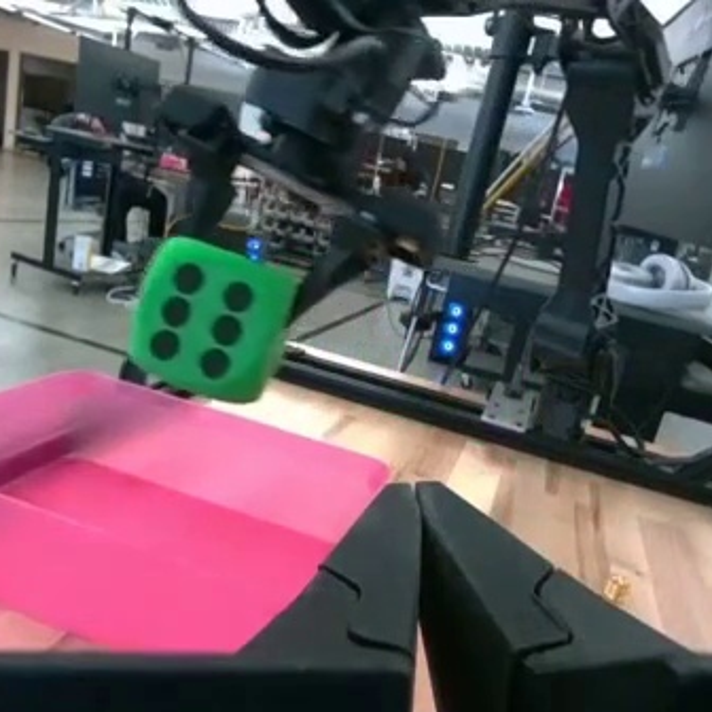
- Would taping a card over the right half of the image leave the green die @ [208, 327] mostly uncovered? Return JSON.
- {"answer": "yes"}
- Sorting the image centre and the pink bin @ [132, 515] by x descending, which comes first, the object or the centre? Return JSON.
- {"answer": "the centre"}
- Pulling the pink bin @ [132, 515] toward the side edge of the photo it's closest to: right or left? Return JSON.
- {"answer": "left"}
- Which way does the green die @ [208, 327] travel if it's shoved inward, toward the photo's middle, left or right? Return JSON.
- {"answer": "right"}
